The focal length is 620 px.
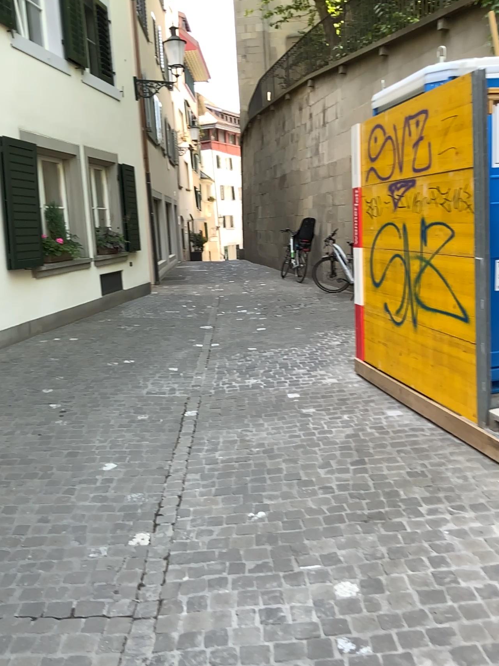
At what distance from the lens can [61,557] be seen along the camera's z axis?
2817mm

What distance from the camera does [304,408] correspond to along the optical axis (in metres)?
4.84

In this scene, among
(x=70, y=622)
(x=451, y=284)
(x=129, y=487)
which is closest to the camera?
(x=70, y=622)

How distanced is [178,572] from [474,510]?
1443 millimetres

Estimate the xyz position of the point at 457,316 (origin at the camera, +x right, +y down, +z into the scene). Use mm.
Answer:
(1283, -98, 3868)

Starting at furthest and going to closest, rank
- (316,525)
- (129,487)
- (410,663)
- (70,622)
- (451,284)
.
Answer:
(451,284) > (129,487) > (316,525) > (70,622) > (410,663)

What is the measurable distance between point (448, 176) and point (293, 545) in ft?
7.54

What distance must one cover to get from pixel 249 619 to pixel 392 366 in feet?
9.40

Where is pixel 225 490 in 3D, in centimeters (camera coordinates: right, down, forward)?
(-13, 88, 347)

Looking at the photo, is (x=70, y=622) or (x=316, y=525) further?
(x=316, y=525)

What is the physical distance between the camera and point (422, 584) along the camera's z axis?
2468 mm

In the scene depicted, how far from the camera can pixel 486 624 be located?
221 centimetres

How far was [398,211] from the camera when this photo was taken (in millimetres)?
4541

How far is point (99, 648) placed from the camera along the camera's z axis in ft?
7.30

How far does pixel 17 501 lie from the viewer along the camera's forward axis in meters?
3.36

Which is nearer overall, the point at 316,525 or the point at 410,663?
the point at 410,663

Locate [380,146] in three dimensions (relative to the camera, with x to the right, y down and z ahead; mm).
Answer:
(962, -1360, 4599)

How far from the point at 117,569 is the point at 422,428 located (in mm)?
2296

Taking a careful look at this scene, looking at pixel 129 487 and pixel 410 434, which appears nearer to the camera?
pixel 129 487

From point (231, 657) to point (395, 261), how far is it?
3232 mm

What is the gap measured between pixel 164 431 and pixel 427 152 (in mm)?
2591

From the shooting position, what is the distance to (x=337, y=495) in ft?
10.8

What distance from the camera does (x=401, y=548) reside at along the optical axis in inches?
108
